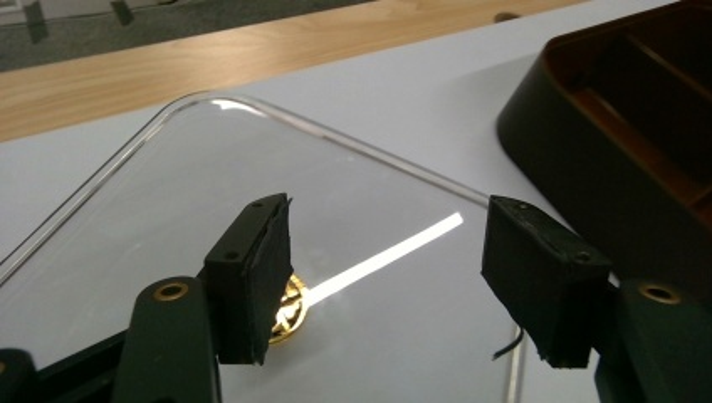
(1) Which lies at a shorter distance from the camera: the point at (140,190) or the point at (123,91)?
Solution: The point at (140,190).
(2) Does the point at (617,125) or the point at (647,274) sit farther from the camera?
Solution: The point at (617,125).
(3) Let me check the distance from the point at (647,274) to the point at (123,91). Round it.
Solution: 0.37 meters.
(4) What is the distance between the camera and the point at (687,158)? Round it.
Solution: 0.28 meters.
(5) Say how far the point at (256,121) is from the point at (615,54). Round it.
Solution: 0.29 meters.
(6) The point at (256,121) closer than the point at (615,54)? True or false?
Solution: True.
(7) Length of the straight line joining the point at (617,125) and the point at (140,190)? Round it.
Solution: 0.36 meters.
